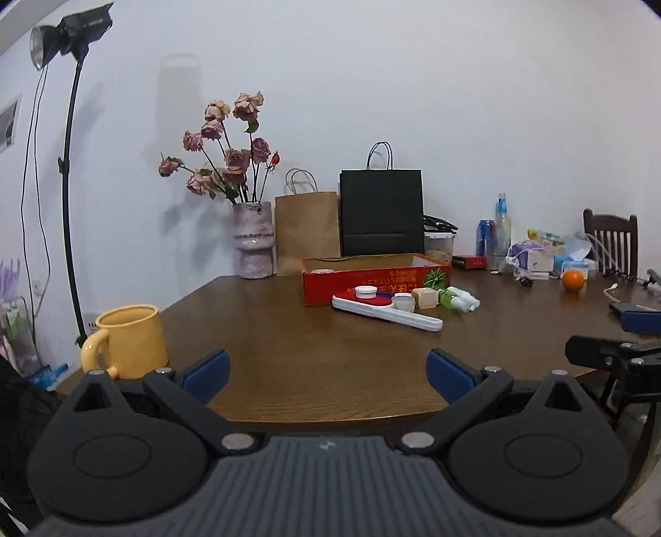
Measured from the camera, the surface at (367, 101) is 93.9 cm away.
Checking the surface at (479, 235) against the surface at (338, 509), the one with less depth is the surface at (338, 509).
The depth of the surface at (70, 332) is 111.1 cm.
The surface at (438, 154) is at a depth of 97.1 cm.
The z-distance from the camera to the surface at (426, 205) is 100.9 cm.
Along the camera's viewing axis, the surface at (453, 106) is 93.3 cm out.
